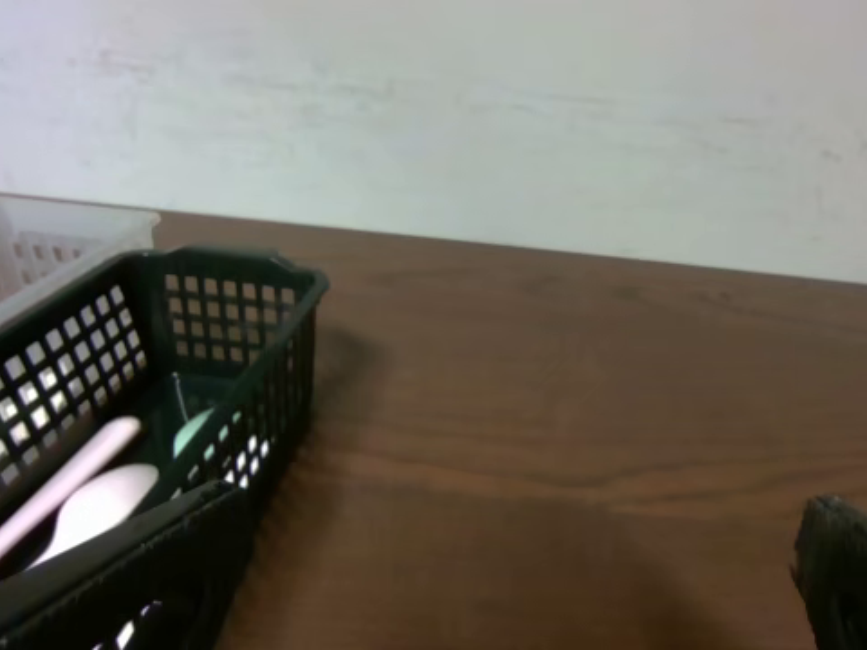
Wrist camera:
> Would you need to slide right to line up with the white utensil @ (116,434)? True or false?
False
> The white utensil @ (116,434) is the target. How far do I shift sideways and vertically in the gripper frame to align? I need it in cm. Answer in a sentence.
Move the gripper 22.3 cm to the left and 11.8 cm down.
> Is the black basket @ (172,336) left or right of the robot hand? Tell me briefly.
My answer: left.
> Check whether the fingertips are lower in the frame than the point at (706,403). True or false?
True.
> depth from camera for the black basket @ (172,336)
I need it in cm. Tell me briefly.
Maybe 36.3 cm.
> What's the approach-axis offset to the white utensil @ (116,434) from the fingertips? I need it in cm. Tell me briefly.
Close to 19.2 cm.
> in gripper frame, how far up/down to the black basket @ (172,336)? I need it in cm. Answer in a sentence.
The up/down move of the end effector in its own frame that lines it up with the black basket @ (172,336) is 8.8 cm down.
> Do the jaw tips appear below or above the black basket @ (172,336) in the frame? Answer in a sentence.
The jaw tips appear below the black basket @ (172,336) in the frame.
